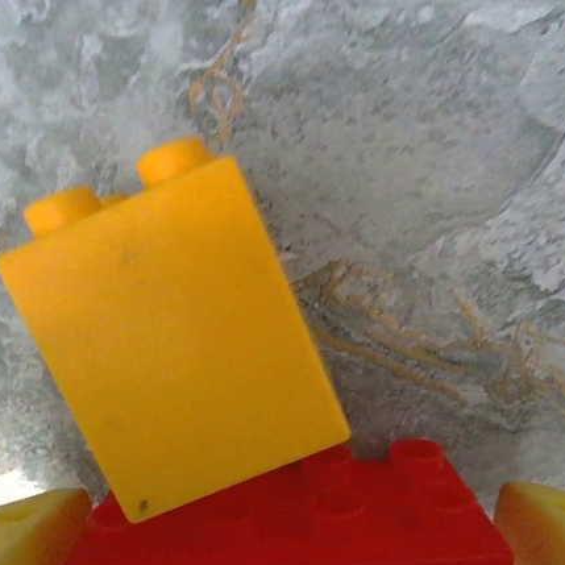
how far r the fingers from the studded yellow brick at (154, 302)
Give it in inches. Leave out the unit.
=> 2.0
